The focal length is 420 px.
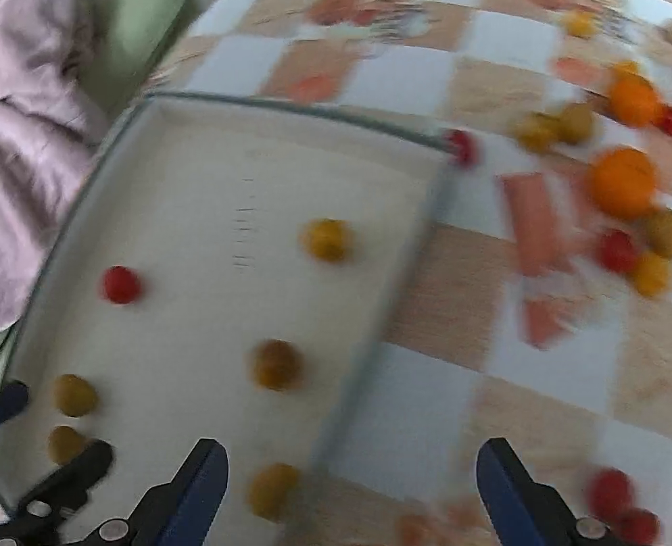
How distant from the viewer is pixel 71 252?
23.4 centimetres

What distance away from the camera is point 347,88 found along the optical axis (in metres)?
0.252

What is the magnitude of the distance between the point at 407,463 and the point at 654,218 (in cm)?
16.9

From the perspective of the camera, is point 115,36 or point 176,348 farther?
point 115,36

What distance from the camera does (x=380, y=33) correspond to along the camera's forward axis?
268mm

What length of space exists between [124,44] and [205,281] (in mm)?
629

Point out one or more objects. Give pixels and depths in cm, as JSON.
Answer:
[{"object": "checkered table", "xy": [665, 364], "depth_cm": 15.1}]

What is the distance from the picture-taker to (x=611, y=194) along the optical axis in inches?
6.61

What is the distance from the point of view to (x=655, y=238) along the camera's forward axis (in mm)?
159

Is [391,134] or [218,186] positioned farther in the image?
[218,186]

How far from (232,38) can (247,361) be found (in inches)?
10.42

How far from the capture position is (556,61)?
0.748ft

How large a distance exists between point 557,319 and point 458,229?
6.5 cm

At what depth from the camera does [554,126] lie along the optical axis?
7.49 inches

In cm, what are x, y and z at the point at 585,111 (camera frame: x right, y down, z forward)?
(13.2, -9.3, 18.5)

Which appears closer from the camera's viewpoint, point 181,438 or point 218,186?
point 181,438

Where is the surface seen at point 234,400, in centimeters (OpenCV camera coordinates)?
(-5.0, 6.1, 19.1)

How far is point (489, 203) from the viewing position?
7.93 inches
